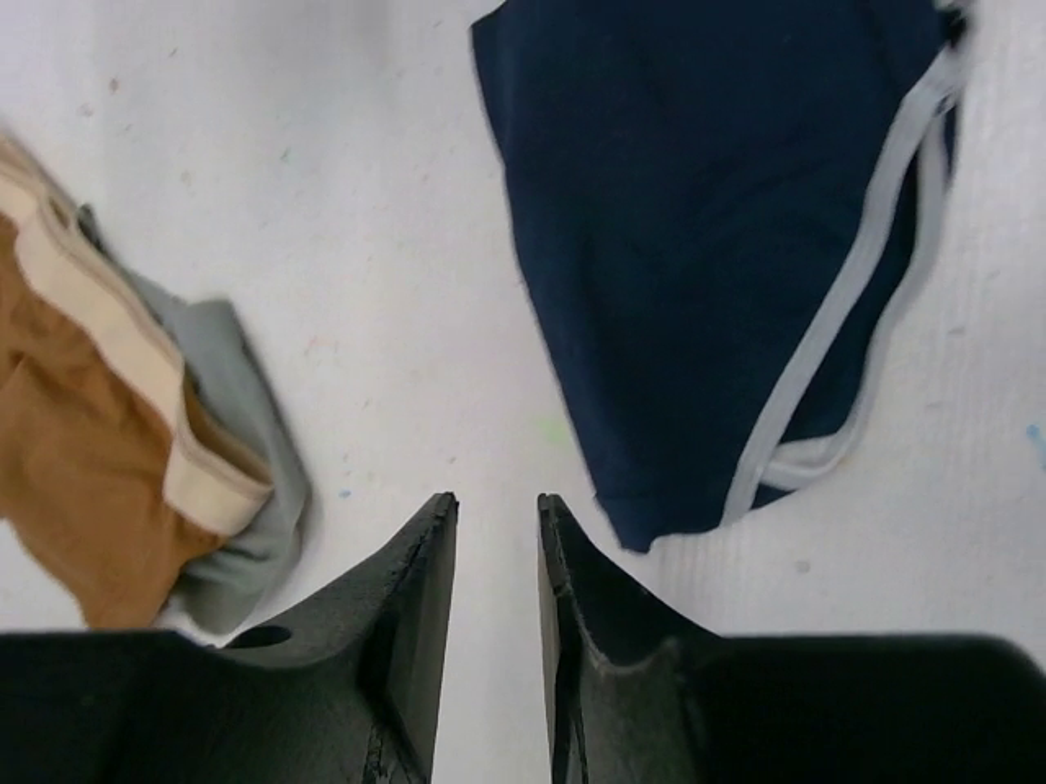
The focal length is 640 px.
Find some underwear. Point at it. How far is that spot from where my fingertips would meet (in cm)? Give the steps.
Where the fingertips would meet: at (498, 502), depth ≈ 14.8 cm
Underwear: at (728, 167), depth ≈ 20.3 cm
Forward = object depth - fingertip depth = 20.3 - 14.8 = 5.5 cm
Right of the fingertips ≈ 7.1 cm
Down from the fingertips ≈ -9.8 cm
Distance = sqrt(forward^2 + right^2 + down^2) = sqrt(5.5^2 + 7.1^2 + (-9.8)^2) = 13.3 cm
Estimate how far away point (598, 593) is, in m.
0.088
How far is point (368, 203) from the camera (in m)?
0.276
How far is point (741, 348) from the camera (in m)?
0.215
